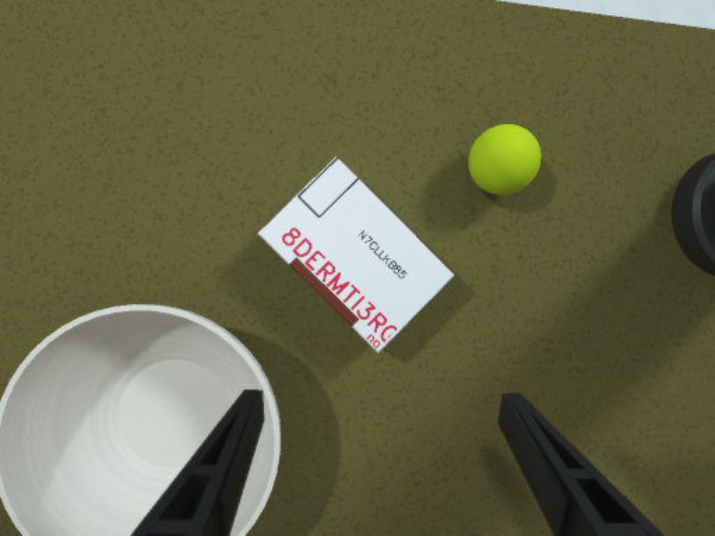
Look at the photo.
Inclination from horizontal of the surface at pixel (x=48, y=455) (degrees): 55 deg
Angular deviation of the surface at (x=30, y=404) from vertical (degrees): 21 deg
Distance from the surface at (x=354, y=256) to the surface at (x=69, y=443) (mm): 204 mm
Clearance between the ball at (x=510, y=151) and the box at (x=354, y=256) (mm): 54 mm
